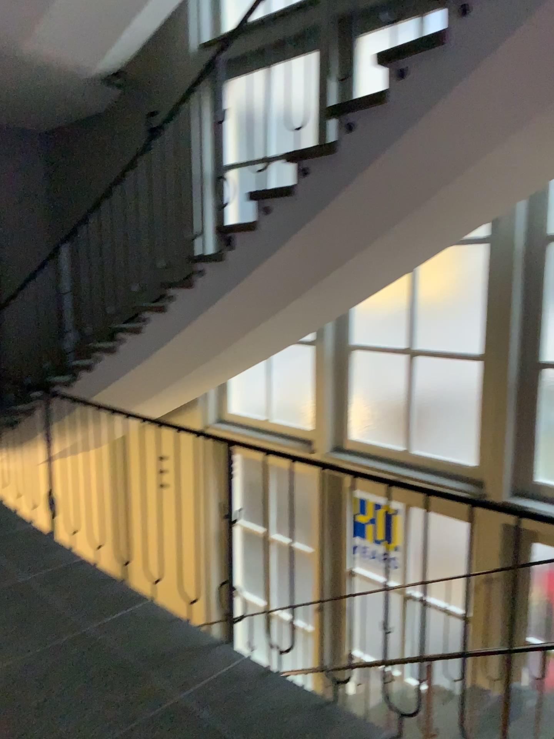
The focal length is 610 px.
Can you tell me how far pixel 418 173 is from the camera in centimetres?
287

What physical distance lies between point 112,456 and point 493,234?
3007mm

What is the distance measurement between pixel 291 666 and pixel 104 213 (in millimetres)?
3173

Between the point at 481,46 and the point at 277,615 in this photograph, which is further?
the point at 277,615

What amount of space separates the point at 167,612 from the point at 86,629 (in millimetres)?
376

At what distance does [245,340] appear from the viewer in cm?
428

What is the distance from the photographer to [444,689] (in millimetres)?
2938

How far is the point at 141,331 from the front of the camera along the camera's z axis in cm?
423

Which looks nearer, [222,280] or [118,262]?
[222,280]

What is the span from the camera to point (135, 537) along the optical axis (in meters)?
3.12

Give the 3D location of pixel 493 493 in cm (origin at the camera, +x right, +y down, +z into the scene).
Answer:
(158, 96, 443)

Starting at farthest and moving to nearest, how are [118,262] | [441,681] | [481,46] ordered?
[118,262], [441,681], [481,46]

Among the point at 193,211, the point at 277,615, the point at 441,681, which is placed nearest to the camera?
the point at 277,615

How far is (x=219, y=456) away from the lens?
2.59m

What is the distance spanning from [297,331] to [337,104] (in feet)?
6.41

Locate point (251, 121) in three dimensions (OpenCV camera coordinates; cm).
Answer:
(-13, -129, 328)

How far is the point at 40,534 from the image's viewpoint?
390cm

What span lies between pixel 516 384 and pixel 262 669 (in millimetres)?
2661

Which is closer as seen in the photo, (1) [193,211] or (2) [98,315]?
(1) [193,211]

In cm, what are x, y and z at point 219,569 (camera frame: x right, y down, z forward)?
(-24, 90, 265)

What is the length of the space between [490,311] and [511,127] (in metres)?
1.94

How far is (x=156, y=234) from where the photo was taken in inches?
156

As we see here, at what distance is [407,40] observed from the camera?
99.0 inches
